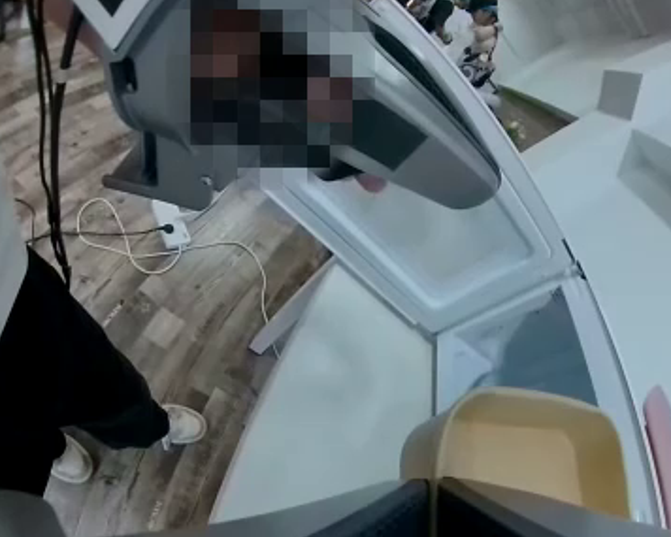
**Which is closest to the camera between the point at x=528, y=439 and the point at x=296, y=494?**
point at x=528, y=439

**What distance separates the yellow container from the camera? (Unit: mm) A rough figure will do.**
110

